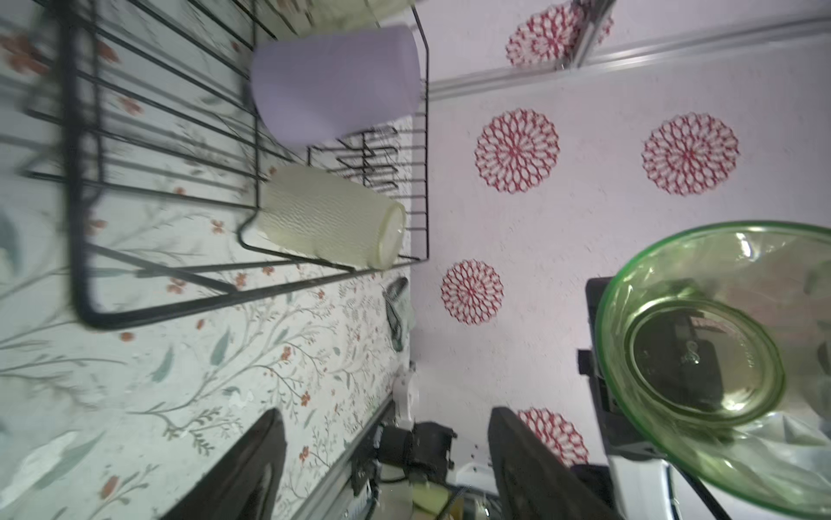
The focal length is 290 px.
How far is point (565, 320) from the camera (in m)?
0.741
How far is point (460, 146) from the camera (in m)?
0.831
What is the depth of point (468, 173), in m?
0.825
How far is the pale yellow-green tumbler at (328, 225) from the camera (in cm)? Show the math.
Real size ≈ 7.0 cm
Edge pixels: (320, 259), (341, 177)
Size in the image = √((341 - 320)² + (259 - 177)²) = 85 px
Distance = focal length × real size / size in the image = 290 × 7.0 / 85 = 23.9 cm
